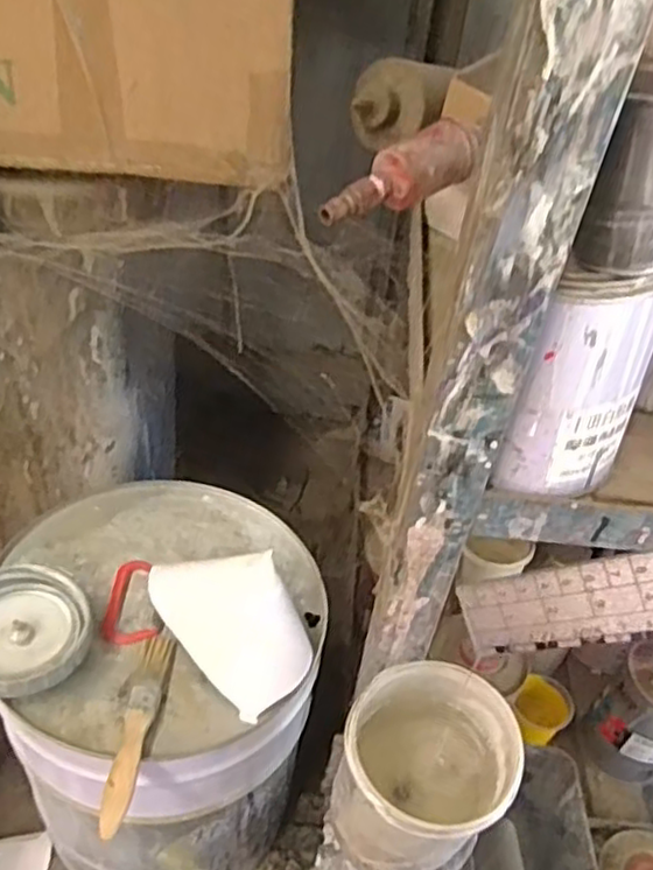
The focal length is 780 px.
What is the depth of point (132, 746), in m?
0.53
